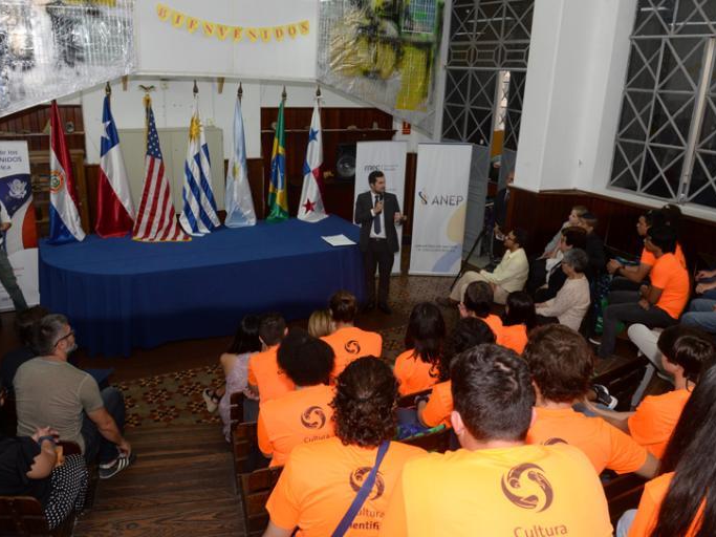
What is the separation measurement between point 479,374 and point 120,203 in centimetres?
517

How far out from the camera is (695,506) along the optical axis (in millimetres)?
1366

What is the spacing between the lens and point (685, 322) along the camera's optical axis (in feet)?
14.6

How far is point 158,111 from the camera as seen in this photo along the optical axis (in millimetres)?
7115

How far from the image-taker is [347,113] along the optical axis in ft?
27.6

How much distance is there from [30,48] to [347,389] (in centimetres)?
509

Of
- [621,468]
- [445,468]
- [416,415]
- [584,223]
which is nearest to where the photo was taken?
[445,468]

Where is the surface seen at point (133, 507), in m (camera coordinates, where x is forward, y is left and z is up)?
(3.08, 1.12, -1.19)

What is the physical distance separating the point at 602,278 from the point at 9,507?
15.2 feet

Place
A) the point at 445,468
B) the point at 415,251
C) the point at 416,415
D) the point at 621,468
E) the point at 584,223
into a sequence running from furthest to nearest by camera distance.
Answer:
the point at 415,251, the point at 584,223, the point at 416,415, the point at 621,468, the point at 445,468

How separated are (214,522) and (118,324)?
2.30m

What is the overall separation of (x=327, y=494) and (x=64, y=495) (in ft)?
4.98

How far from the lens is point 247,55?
6194 mm

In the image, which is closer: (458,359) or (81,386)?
(458,359)

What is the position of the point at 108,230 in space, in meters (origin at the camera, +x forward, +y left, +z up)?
(5.79, 2.34, 0.36)

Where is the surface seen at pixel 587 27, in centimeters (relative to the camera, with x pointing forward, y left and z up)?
(604, -225, 236)

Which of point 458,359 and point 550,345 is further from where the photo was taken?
point 550,345

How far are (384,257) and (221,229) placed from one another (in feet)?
5.66

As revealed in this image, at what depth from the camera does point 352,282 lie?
585cm

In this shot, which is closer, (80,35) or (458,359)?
(458,359)

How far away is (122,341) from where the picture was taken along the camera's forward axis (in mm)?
4841

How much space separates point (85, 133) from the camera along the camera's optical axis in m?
6.76

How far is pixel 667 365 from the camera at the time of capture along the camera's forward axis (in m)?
2.63
